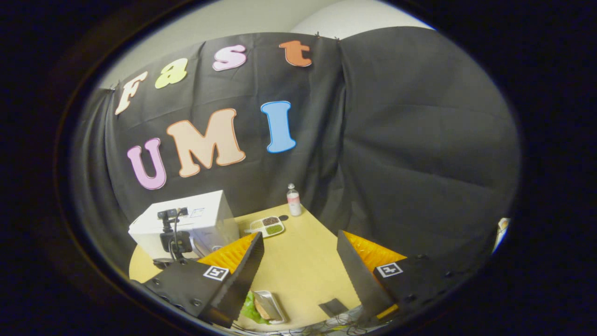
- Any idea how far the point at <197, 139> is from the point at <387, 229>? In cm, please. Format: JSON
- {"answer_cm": 117.0}
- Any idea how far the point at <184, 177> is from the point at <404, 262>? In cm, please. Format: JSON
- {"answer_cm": 85.2}
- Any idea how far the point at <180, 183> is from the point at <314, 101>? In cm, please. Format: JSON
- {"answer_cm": 89.1}
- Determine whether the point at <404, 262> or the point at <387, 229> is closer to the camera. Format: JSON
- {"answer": "point at <404, 262>"}
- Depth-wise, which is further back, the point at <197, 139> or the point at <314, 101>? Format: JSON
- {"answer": "point at <314, 101>"}
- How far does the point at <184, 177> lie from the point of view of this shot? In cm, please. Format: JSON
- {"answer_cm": 60.6}
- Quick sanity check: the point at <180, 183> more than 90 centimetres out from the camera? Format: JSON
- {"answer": false}
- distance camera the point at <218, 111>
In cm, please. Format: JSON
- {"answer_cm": 58.5}
